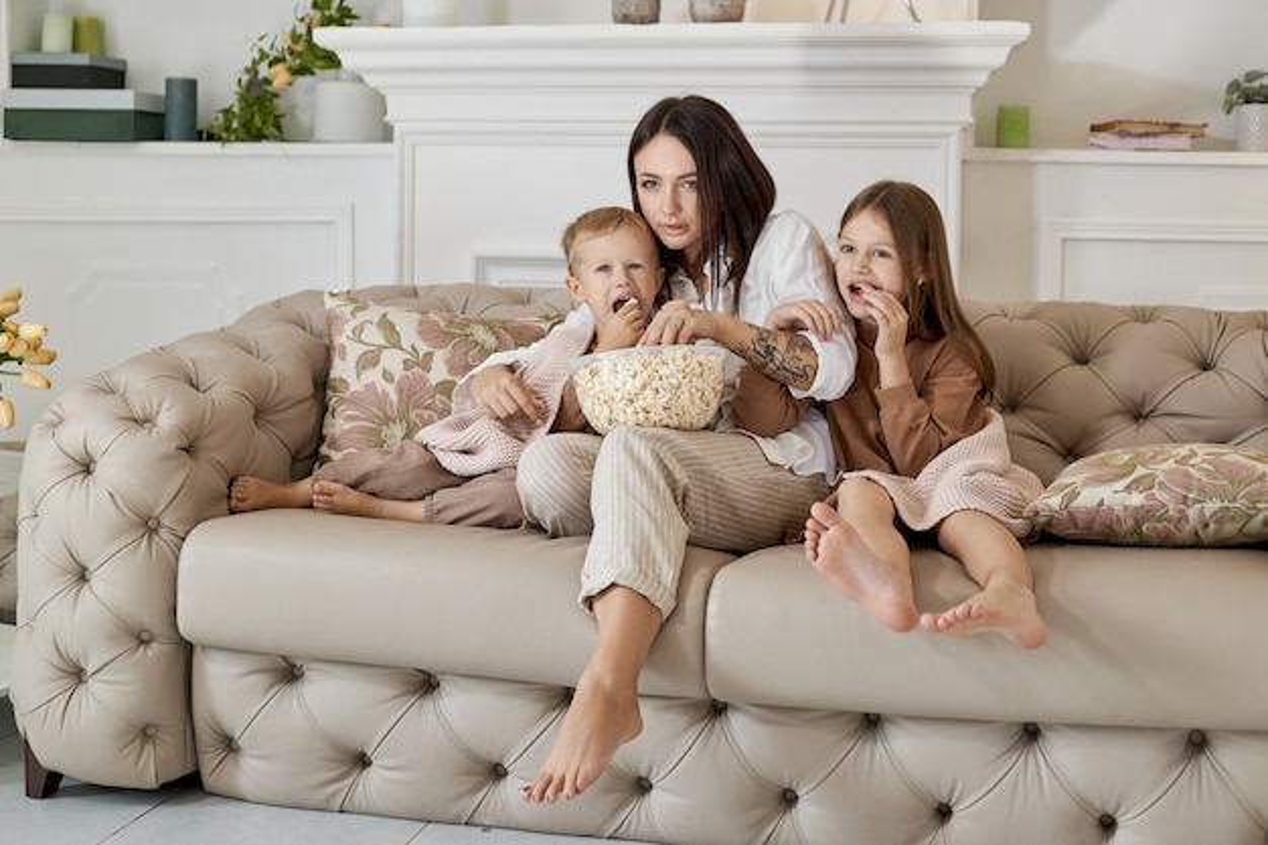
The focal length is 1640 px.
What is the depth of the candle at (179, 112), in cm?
398.4
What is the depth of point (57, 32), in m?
4.02
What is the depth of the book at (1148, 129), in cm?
353.7
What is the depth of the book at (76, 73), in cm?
395.5
